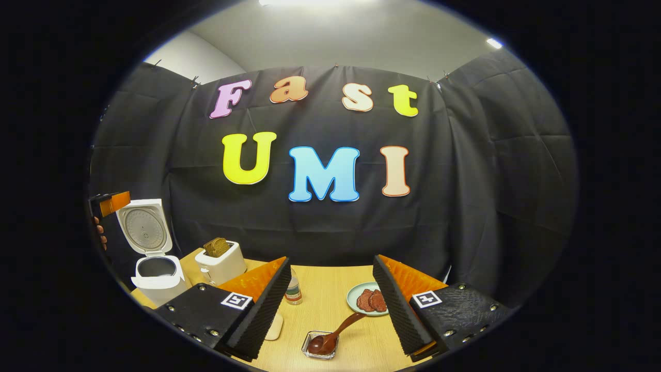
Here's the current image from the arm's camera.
> Check: the wooden table at (330,289) nearer than 0.4 m to camera? Yes or no?
no
> Which of the spot at pixel (429,86) and the small bottle at (293,289) is at the greater distance from the camera? Reply in plain English.
As for the spot at pixel (429,86) and the small bottle at (293,289), the farther away is the spot at pixel (429,86).
> How far does the camera sit from the white toaster at (221,261) in m? Reply in plain English.
Seen from the camera, the white toaster at (221,261) lies at a depth of 0.459 m.
> Estimate the distance that separates the white toaster at (221,261) and the small bottle at (293,289). In m, please. Reply in plain English.
Measured point to point, the white toaster at (221,261) and the small bottle at (293,289) are 0.287 m apart.
> Say the depth of the spot at pixel (321,228). In m, please. Reply in plain English.
From where the picture was taken, the spot at pixel (321,228) is about 0.844 m away.
> Along the viewing direction, how far away is the spot at pixel (463,151) in m? Reply in plain English.
Along the camera's viewing axis, the spot at pixel (463,151) is 0.739 m out.
